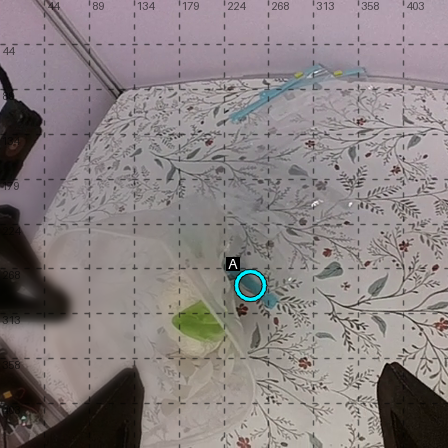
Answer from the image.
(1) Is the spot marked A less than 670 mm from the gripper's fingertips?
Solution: yes
